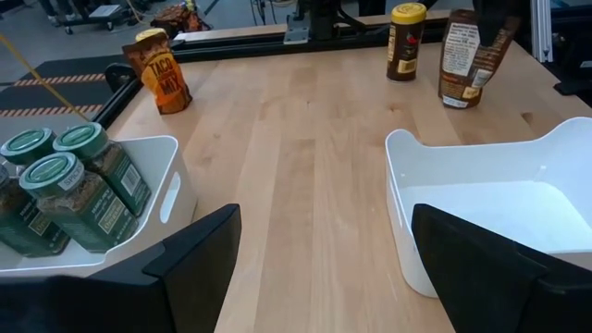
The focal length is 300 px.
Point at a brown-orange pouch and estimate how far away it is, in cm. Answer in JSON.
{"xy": [467, 60], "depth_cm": 38.4}
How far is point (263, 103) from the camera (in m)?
0.497
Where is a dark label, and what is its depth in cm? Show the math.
Pixel: (405, 42)
Opposite edges: (401, 79), (406, 25)
Apparent size = sqrt((406 - 401)^2 + (79 - 25)^2) = 54 px
True size: about 8.3 cm
Distance = focal length * true size / apparent size = 300 * 8.3 / 54 = 46.1 cm
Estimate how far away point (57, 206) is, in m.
0.256
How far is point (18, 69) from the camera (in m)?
3.163
